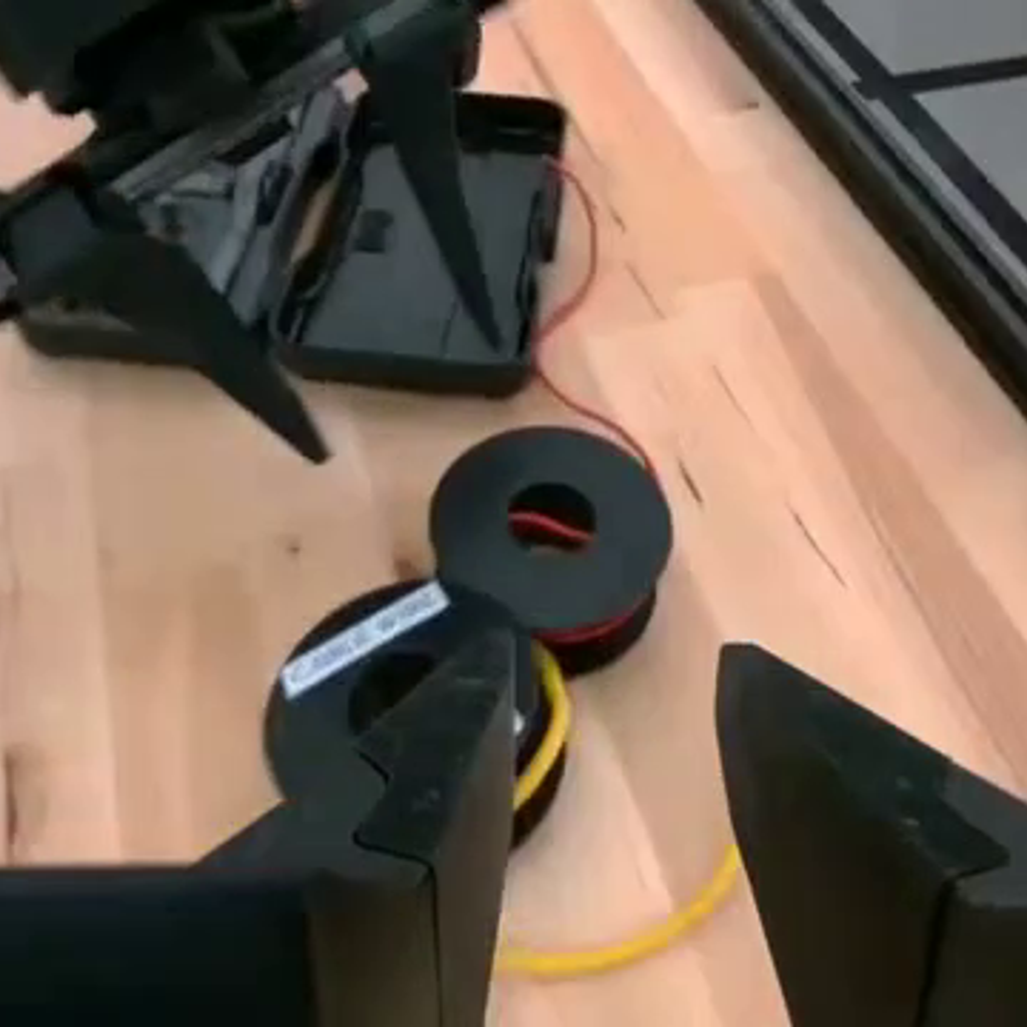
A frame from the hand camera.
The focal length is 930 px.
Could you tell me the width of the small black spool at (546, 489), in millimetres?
Just about 70 mm.
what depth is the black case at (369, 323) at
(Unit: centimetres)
It's roughly 33.6 cm from the lens.
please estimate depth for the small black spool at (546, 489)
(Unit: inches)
The small black spool at (546, 489) sits about 10.4 in away.
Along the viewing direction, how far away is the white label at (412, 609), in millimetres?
It's 233 mm away.
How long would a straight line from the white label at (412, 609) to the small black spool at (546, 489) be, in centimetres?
Close to 5.6 cm.
